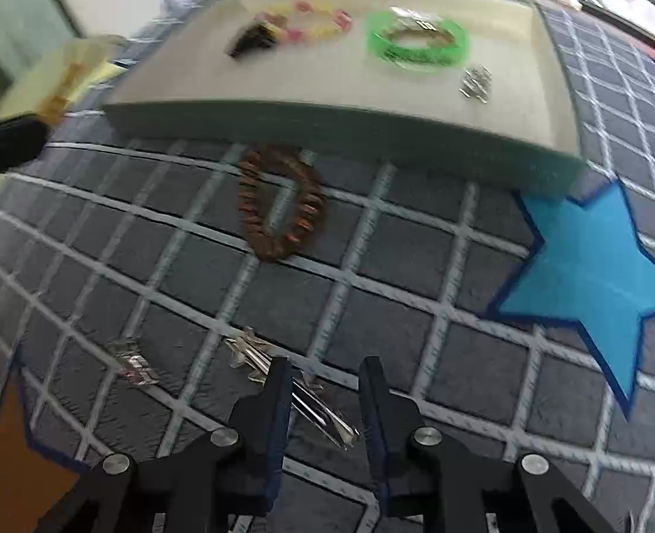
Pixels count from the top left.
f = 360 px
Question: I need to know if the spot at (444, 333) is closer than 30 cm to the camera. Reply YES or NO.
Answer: YES

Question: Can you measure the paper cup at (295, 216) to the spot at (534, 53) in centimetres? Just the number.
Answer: no paper cup in view

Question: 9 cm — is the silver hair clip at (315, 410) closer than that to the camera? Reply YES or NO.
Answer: NO

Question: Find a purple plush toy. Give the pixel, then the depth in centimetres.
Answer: no purple plush toy in this image

